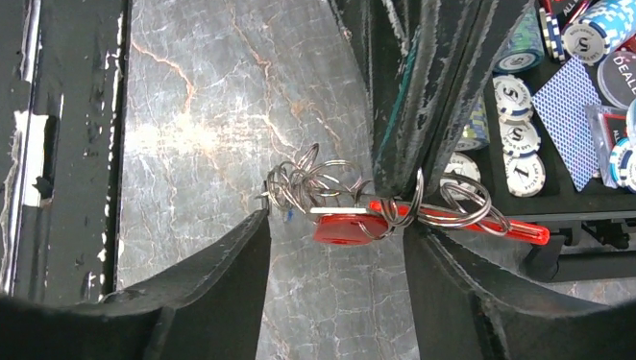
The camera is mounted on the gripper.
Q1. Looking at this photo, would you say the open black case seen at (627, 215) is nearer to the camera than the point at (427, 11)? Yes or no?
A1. No.

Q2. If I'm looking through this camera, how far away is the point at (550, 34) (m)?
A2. Around 0.304 meters.

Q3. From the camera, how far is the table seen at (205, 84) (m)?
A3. Around 0.344 meters.

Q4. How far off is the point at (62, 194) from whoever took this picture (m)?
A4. Around 0.318 meters.

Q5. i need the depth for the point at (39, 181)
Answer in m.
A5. Around 0.317 meters.

